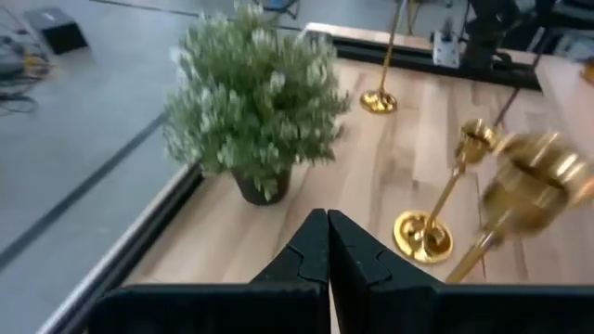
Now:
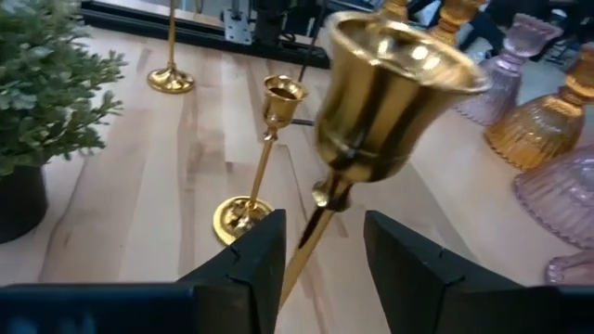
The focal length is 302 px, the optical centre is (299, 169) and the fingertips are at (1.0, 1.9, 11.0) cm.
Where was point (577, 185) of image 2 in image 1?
out of view
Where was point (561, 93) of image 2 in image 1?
out of view
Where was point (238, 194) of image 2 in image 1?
[419, 210]
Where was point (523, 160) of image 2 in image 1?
out of view
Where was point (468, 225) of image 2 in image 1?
out of view
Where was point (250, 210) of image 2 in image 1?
[427, 227]
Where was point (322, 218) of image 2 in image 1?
[473, 251]
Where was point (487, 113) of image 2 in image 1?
out of view
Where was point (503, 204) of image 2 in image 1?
out of view
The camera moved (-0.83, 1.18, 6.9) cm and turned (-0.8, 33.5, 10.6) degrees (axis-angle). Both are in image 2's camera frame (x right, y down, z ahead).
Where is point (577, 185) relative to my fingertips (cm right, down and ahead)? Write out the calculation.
In image 1: out of view, so can't triangulate
Estimated depth: about 19.3 cm
Right of the camera: about 18.1 cm
Down from the camera: about 1.0 cm
Offset = (right, down, depth) - fingertips = (18.1, 1.0, 19.3) - (1.0, 1.9, 11.0) = (17.1, -0.9, 8.3) cm
Between the fingers? no
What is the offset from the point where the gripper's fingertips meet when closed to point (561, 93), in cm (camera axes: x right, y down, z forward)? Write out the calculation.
In image 1: out of view, so can't triangulate
Estimated depth: about 23.4 cm
Right of the camera: about 20.7 cm
Down from the camera: about -6.0 cm
Offset = (right, down, depth) - fingertips = (20.7, -6.0, 23.4) - (1.0, 1.9, 11.0) = (19.7, -7.9, 12.4) cm
Between the fingers? no
